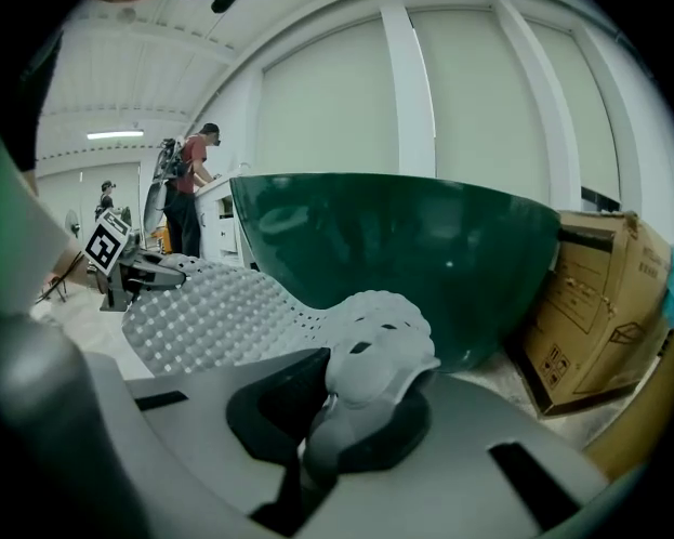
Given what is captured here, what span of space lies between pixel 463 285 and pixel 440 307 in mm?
75

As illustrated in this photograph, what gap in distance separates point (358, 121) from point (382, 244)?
1215mm

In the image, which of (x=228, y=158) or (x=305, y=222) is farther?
(x=228, y=158)

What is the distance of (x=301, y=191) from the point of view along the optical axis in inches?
14.35

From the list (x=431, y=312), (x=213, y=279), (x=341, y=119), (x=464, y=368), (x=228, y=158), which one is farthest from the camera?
(x=228, y=158)

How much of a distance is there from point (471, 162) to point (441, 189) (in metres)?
0.93

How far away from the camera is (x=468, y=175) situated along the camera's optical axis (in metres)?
0.75

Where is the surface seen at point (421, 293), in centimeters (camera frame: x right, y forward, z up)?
(19.3, 34.6, -5.6)

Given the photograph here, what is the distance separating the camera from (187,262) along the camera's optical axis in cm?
27.0

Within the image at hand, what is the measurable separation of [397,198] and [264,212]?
369mm

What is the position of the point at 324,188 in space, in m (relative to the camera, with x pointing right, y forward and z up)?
(-0.029, 0.340, 0.179)

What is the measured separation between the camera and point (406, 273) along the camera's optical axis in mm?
342

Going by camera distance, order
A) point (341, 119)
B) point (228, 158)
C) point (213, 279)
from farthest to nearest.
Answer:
1. point (228, 158)
2. point (341, 119)
3. point (213, 279)

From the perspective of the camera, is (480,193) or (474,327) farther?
(474,327)

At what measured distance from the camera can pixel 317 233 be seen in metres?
0.39

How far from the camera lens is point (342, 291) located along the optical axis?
1.402 ft

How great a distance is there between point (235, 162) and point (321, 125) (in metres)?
1.14

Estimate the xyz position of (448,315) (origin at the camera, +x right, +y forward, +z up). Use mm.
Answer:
(268, 340, -111)

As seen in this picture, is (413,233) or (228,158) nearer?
(413,233)

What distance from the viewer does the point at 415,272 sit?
1.092ft

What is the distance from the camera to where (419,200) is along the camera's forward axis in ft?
0.91

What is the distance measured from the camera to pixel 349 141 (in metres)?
1.04

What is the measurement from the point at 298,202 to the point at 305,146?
1252mm
